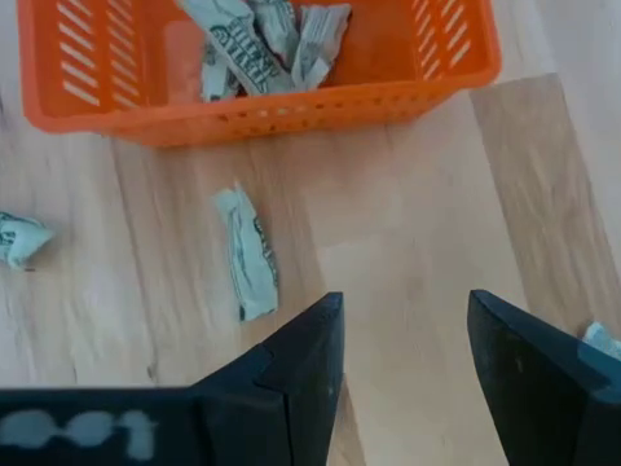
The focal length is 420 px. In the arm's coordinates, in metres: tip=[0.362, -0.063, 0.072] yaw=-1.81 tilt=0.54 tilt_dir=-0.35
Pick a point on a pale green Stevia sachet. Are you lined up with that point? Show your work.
Pale green Stevia sachet: at (3, 237)
Going straight down, the gripper lands at: (385, 313)
Offset right in the picture: about -0.156 m
Offset up in the picture: about 0.030 m
Picture right, in the arm's axes = (cos(yaw), sin(yaw)) = (cos(-1.81), sin(-1.81)) = (-0.237, -0.972)
Picture up, in the arm's axes = (-sin(yaw), cos(yaw)) = (0.972, -0.237)
Move = offset right * picture right + offset up * picture up = -0.156 * (-0.237, -0.972) + 0.030 * (0.972, -0.237) = (0.066, 0.145) m
Goal = tip + move = (0.362, -0.063) + (0.066, 0.145) = (0.428, 0.082) m
Distance to move = sqrt(0.066^2 + 0.145^2) = 0.159 m
Lined up (within 0.02 m)? 0.159 >= 0.02, so no
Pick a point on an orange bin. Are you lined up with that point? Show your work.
Orange bin: at (113, 51)
Going straight down, the gripper lands at: (385, 313)
Offset right in the picture: about -0.113 m
Offset up in the picture: about 0.104 m
Picture right, in the arm's axes = (cos(yaw), sin(yaw)) = (cos(-1.81), sin(-1.81)) = (-0.237, -0.972)
Picture up, in the arm's axes = (-sin(yaw), cos(yaw)) = (0.972, -0.237)
Move = offset right * picture right + offset up * picture up = -0.113 * (-0.237, -0.972) + 0.104 * (0.972, -0.237) = (0.128, 0.085) m
Goal = tip + move = (0.362, -0.063) + (0.128, 0.085) = (0.490, 0.022) m
Distance to move = sqrt(0.128^2 + 0.085^2) = 0.154 m
Lined up (within 0.02 m)? 0.154 >= 0.02, so no
